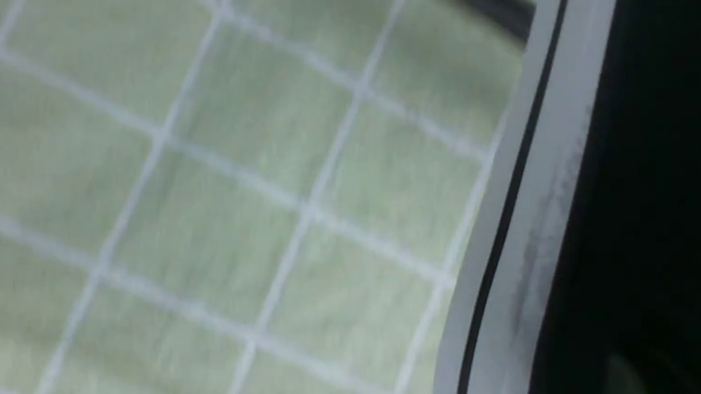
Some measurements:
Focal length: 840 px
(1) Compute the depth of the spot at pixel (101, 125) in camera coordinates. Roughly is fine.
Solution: Close to 23 centimeters.
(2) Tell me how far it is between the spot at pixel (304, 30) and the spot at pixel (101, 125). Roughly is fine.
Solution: It's about 7 centimeters.
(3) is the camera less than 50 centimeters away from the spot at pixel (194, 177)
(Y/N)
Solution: Y
